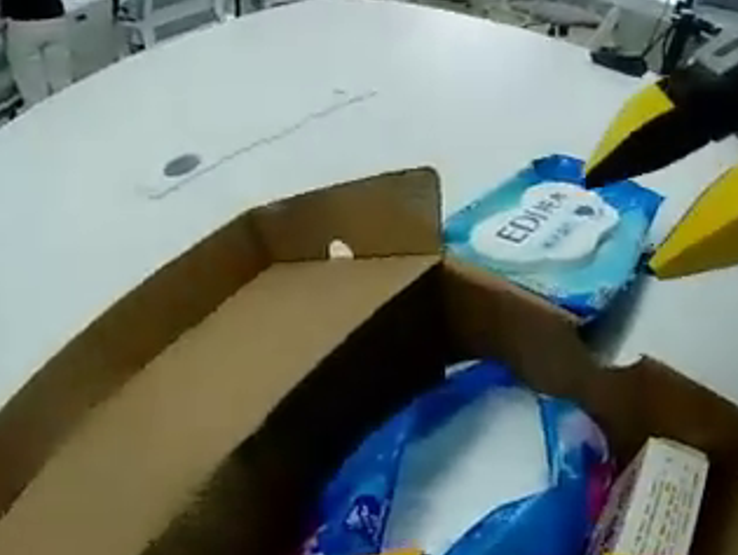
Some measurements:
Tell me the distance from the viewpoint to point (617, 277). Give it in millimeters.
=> 252 mm
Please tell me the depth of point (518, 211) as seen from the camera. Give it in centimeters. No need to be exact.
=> 31 cm
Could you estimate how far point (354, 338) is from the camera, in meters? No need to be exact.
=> 0.18 m
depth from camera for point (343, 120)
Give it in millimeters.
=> 510 mm
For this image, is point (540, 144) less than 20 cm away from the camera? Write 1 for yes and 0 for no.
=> 0
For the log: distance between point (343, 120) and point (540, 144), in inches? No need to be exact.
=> 8 in
